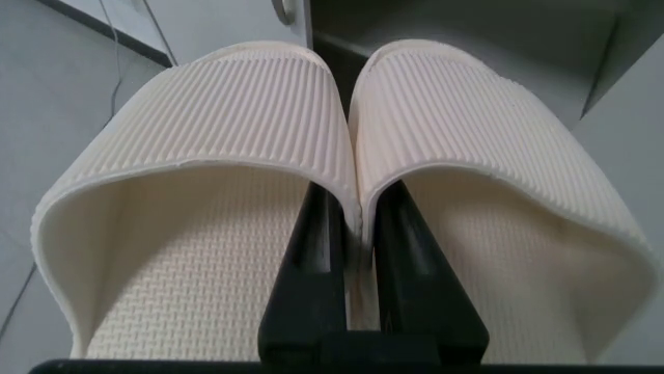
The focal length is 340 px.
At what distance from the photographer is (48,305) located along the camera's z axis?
2.997 feet
